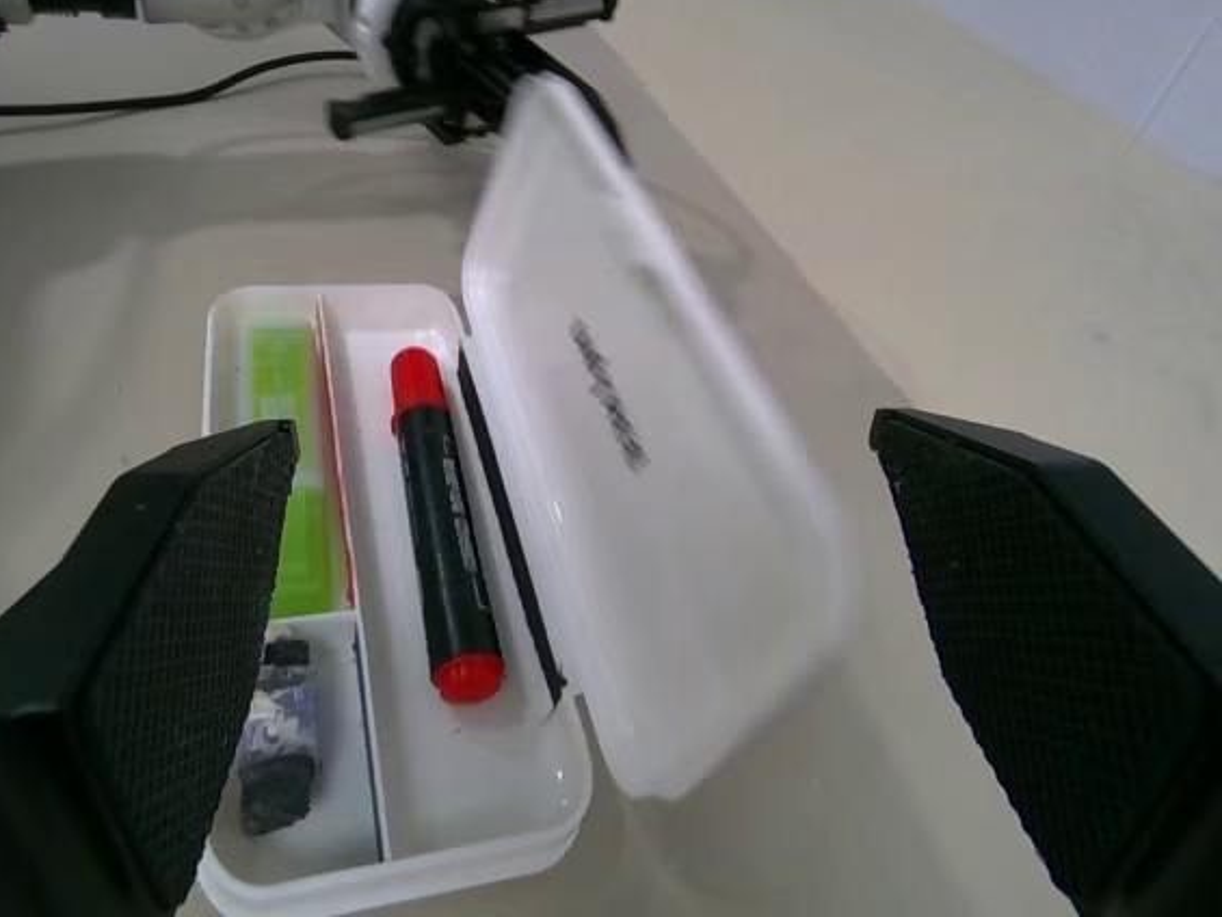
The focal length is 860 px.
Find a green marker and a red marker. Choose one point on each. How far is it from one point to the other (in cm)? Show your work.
Green marker: at (282, 349), depth ≈ 28.5 cm
Red marker: at (459, 630), depth ≈ 21.0 cm
Gap in the image plane ≈ 9.8 cm
Depth gap = 28.5 - 21.0 = 7.5 cm
Straight-line distance = √(gap in the image plane² + depth gap²) = √(9.8² + 7.5²) = 12.3 cm
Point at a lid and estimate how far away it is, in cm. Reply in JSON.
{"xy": [608, 453], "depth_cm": 21.8}
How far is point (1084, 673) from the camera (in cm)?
6.6
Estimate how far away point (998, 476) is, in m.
0.08
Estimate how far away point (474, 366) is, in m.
0.29
